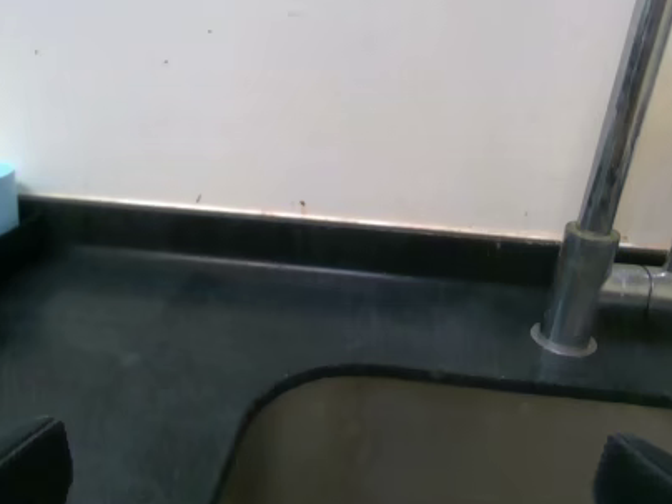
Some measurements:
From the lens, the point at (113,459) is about 298 mm away.
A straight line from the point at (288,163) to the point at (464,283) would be 188 mm long.
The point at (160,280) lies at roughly 477 mm from the camera.
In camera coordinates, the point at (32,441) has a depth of 85 mm.
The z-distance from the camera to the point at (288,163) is 482 mm.
